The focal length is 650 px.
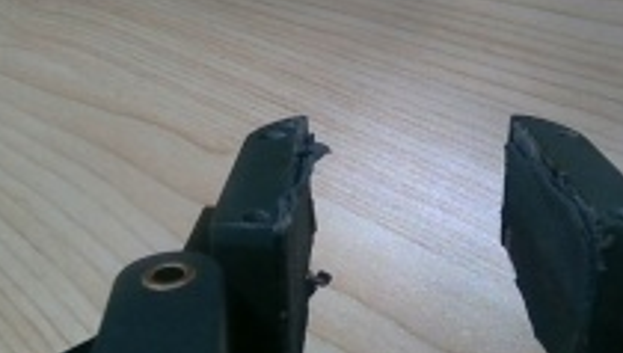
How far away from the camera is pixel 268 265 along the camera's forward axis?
76 millimetres

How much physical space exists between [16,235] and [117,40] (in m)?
0.075

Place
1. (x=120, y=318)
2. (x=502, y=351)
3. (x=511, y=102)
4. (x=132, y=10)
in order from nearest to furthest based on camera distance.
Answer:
(x=120, y=318) → (x=502, y=351) → (x=511, y=102) → (x=132, y=10)

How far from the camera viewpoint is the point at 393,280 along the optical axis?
0.156 meters

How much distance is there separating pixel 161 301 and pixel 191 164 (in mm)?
131

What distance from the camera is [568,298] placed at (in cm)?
7.8

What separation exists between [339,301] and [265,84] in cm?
7.3

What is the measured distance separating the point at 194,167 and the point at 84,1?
10.2cm

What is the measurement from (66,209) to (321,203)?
90 millimetres

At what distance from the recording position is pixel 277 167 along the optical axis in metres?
0.088

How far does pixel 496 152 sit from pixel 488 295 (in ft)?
0.116

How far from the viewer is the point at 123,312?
6.8 cm

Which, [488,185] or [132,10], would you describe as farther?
[132,10]

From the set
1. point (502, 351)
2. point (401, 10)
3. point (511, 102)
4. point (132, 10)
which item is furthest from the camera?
point (132, 10)

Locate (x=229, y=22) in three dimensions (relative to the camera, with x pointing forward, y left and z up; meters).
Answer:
(0.216, 0.027, 0.052)

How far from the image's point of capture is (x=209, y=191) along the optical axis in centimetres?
19.1

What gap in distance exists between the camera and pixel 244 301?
0.254 feet

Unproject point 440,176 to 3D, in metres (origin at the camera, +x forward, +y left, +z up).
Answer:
(0.161, -0.033, 0.000)

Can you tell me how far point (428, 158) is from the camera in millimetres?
165

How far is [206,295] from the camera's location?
70 mm

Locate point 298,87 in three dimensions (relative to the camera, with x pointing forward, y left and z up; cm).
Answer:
(19.2, 0.4, 2.7)

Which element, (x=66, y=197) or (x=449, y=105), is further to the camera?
(x=66, y=197)

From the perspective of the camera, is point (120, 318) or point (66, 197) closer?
point (120, 318)
